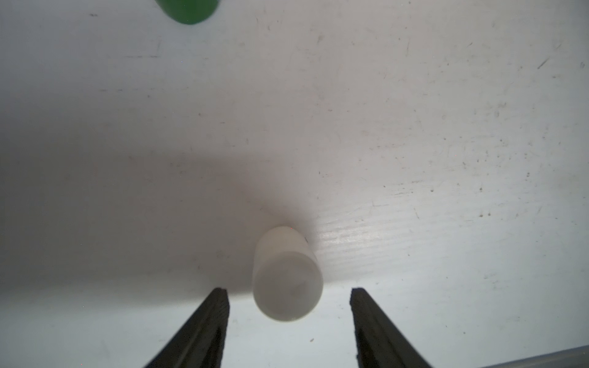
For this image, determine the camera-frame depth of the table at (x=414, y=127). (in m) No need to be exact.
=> 0.13 m
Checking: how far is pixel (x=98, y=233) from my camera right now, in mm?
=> 114 mm
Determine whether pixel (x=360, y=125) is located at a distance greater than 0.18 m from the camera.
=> no
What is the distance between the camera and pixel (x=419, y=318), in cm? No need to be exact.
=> 14 cm
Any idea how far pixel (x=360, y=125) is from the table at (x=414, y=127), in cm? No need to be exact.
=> 4 cm
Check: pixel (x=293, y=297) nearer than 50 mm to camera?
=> no
